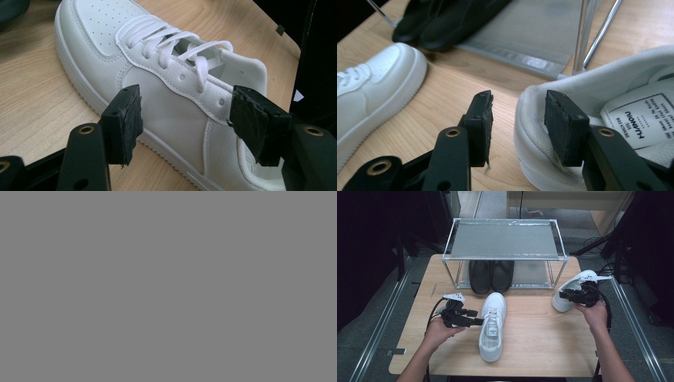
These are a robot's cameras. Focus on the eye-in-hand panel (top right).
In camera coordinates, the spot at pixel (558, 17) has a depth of 291mm.
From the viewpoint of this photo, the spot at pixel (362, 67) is 258mm away.
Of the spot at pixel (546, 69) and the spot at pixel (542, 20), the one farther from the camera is the spot at pixel (542, 20).
